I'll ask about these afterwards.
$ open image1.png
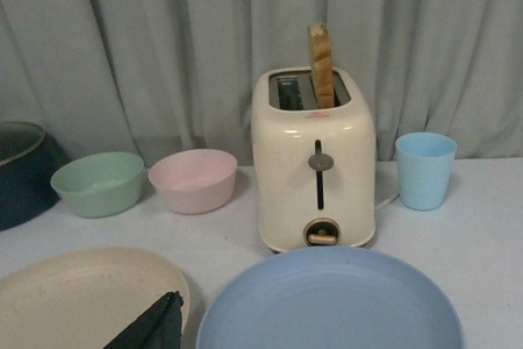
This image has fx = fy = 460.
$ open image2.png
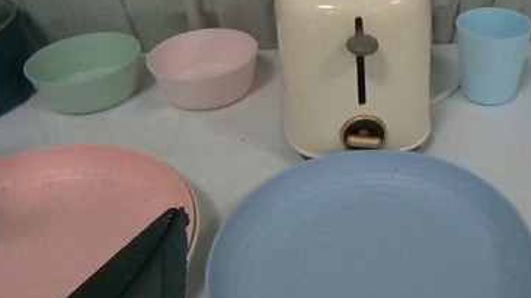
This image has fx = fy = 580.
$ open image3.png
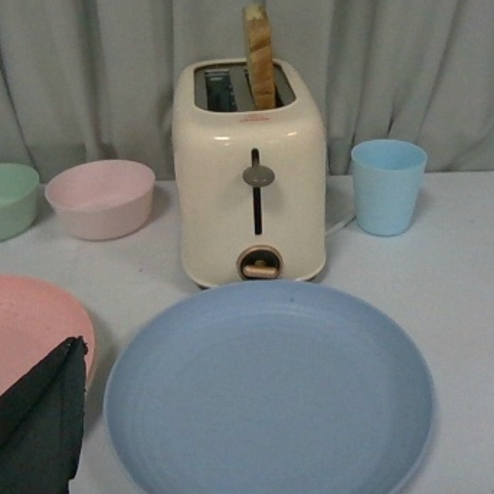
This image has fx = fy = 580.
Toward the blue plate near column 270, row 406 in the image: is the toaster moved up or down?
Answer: Down
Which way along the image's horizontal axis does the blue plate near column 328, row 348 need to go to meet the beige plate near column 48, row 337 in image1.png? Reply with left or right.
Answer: Left
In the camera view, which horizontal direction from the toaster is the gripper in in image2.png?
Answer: Right
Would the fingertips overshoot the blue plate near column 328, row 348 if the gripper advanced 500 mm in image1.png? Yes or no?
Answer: Yes
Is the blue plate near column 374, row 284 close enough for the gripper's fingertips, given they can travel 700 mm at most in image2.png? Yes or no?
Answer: Yes
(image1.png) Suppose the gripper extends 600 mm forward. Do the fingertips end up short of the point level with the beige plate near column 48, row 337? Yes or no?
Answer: No
